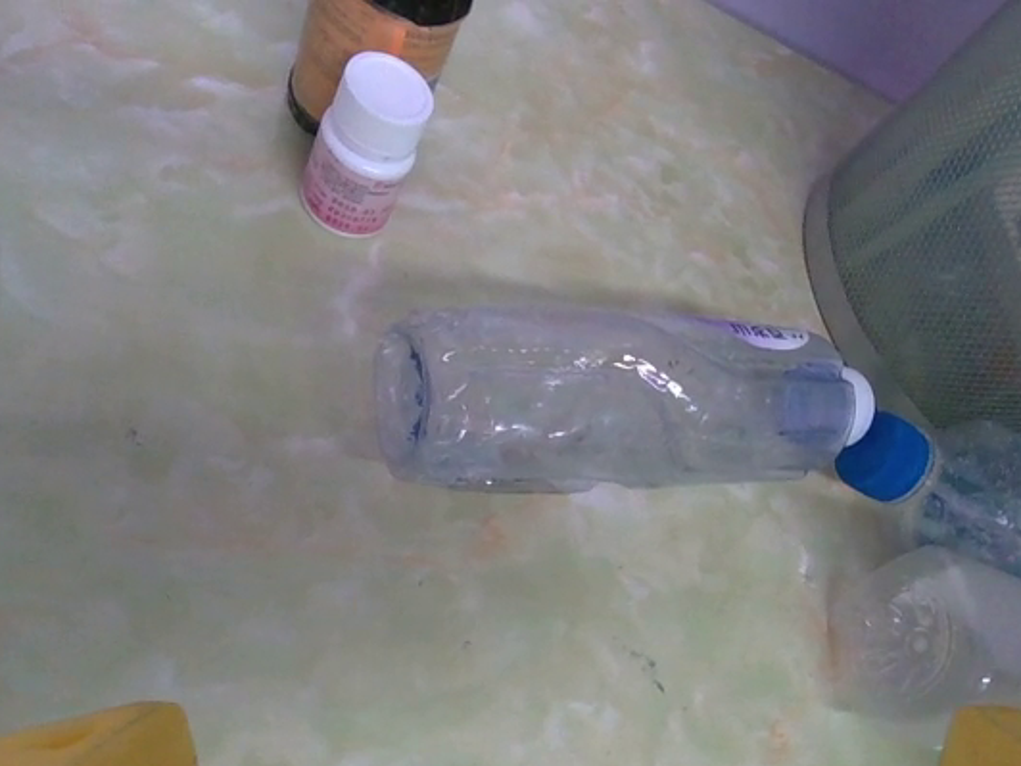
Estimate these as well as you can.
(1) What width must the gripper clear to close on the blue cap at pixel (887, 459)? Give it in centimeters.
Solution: around 3.1 centimeters
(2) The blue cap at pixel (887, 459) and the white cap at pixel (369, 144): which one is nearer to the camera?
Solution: the white cap
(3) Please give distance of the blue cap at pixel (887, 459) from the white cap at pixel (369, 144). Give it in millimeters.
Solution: around 208 millimeters
